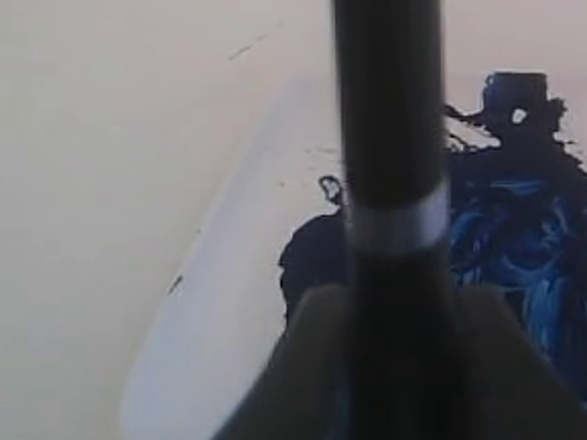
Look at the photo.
The distance from the camera to point 539,193 is 45 cm.
The distance from the camera to point 27,165 is 54 cm.
The distance from the camera to point 240,195 is 48 cm.
The distance from the camera to point 486,280 is 42 cm.
The distance from the camera to point 53,376 is 43 cm.
The distance from the camera to point 112,37 is 62 cm.
Taking depth into account, point 240,195 and point 53,376 are 11 cm apart.
